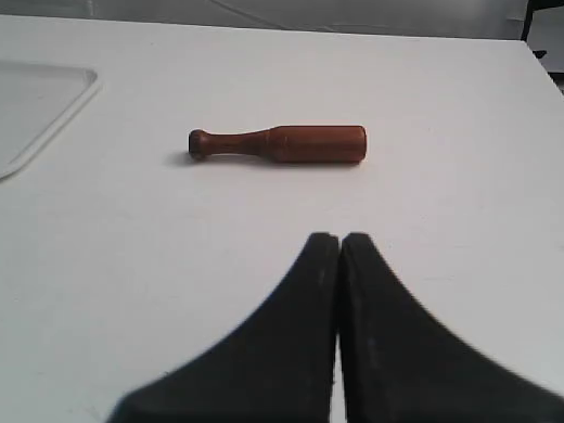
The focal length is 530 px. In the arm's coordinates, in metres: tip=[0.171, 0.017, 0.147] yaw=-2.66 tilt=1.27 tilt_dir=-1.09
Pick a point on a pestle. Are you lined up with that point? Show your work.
Pestle: pixel (279, 143)
Spot straight below the gripper: below the picture
Error right in the picture ≈ -0.037 m
Error up in the picture ≈ 0.280 m
Picture right, in the arm's axes = (cos(yaw), sin(yaw)) = (cos(-2.66), sin(-2.66)) = (-0.886, -0.463)
Picture up, in the arm's axes = (-sin(yaw), cos(yaw)) = (0.463, -0.886)
Move = error right × picture right + error up × picture up = -0.037 × (-0.886, -0.463) + 0.280 × (0.463, -0.886) = (0.162, -0.231) m
Target = tip + move = (0.171, 0.017) + (0.162, -0.231) = (0.333, -0.214) m
Distance to move = √(0.162² + (-0.231)²) = 0.282 m
Lined up (within 0.02 m)? 0.282 ≥ 0.02, so no
